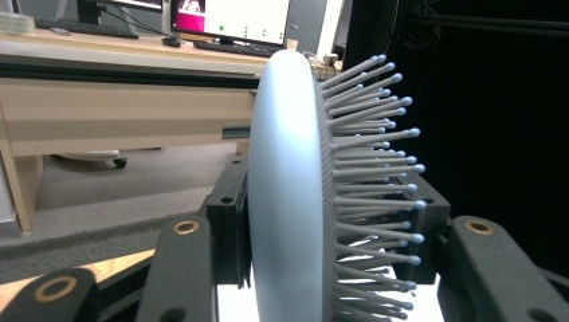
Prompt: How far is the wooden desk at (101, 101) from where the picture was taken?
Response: 1092 millimeters.

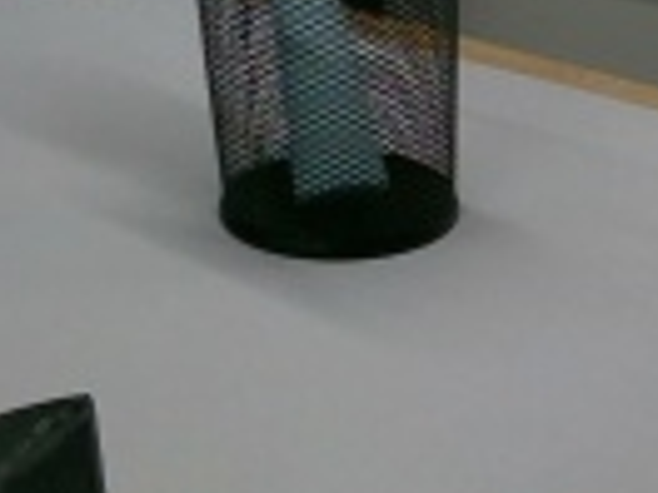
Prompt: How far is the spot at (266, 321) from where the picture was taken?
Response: 322 millimeters.

